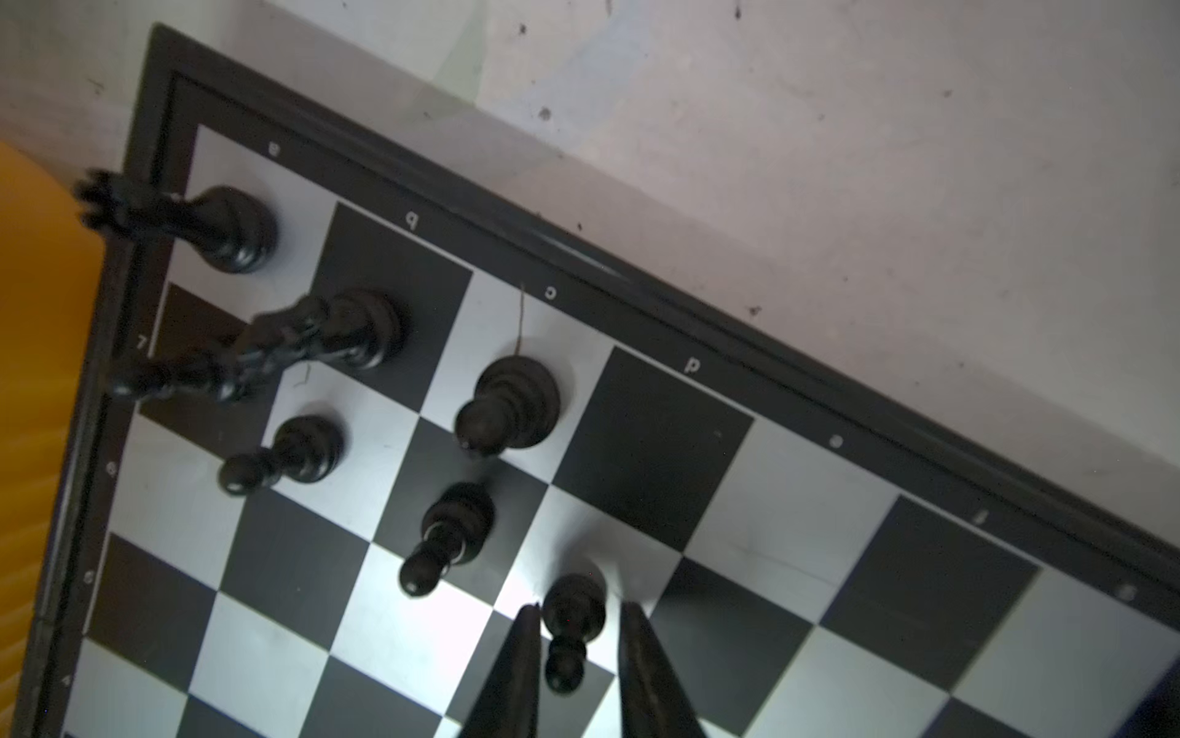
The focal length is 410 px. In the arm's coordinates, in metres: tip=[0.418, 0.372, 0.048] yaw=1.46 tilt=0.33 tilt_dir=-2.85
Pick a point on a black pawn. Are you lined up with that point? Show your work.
Black pawn: at (570, 633)
Going straight down, the gripper lands at: (573, 627)
Offset right in the picture ~ 0.000 m
Offset up in the picture ~ 0.001 m
Picture right, in the arm's axes = (cos(yaw), sin(yaw)) = (cos(1.46), sin(1.46)) = (0.111, 0.994)
Picture up, in the arm's axes = (-sin(yaw), cos(yaw)) = (-0.994, 0.111)
Move = offset right * picture right + offset up * picture up = 0.000 * (0.111, 0.994) + 0.001 * (-0.994, 0.111) = (-0.001, 0.000) m
Target = tip + move = (0.418, 0.372) + (-0.001, 0.000) = (0.417, 0.372) m
Distance to move = sqrt((-0.001)**2 + 0.000**2) = 0.001 m
Lined up (within 0.02 m)? 0.001 < 0.02, so yes
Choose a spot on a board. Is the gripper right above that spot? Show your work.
Board: at (651, 447)
Going straight down, the gripper lands at: (573, 627)
Offset right in the picture ~ 0.017 m
Offset up in the picture ~ 0.037 m
Picture right, in the arm's axes = (cos(yaw), sin(yaw)) = (cos(1.46), sin(1.46)) = (0.111, 0.994)
Picture up, in the arm's axes = (-sin(yaw), cos(yaw)) = (-0.994, 0.111)
Move = offset right * picture right + offset up * picture up = 0.017 * (0.111, 0.994) + 0.037 * (-0.994, 0.111) = (-0.035, 0.021) m
Target = tip + move = (0.418, 0.372) + (-0.035, 0.021) = (0.383, 0.393) m
Distance to move = sqrt((-0.035)**2 + 0.021**2) = 0.041 m
Lined up (within 0.02 m)? 0.041 >= 0.02, so no
